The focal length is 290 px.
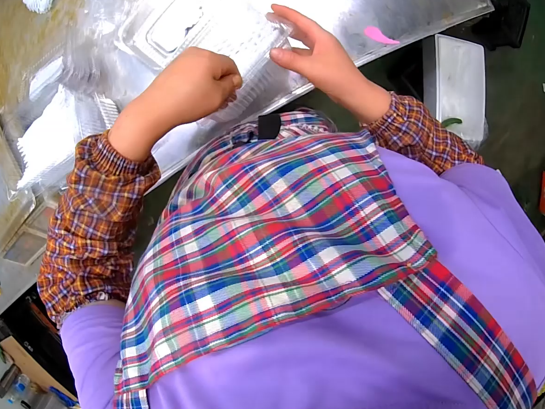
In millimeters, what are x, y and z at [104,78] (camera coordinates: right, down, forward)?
(-308, -233, 421)

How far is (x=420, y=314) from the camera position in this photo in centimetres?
13.7

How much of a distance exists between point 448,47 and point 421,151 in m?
0.863

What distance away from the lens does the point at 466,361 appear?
112 millimetres

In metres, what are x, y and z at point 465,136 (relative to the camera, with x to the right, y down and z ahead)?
(0.732, -0.258, 0.873)

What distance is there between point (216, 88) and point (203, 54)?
37mm

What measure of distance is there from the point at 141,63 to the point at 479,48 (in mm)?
1138

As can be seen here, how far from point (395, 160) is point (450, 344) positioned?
0.486ft

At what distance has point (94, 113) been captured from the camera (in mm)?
372

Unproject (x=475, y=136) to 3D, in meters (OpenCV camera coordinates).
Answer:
(0.785, -0.263, 0.873)

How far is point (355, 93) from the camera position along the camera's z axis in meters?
0.295

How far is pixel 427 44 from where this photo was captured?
2.768 feet

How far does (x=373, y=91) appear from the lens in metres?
0.296

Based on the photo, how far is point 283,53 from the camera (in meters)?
0.292

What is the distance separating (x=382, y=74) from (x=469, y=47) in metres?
0.415

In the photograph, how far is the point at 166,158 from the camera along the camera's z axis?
1.563ft

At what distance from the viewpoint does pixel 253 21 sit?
1.089ft
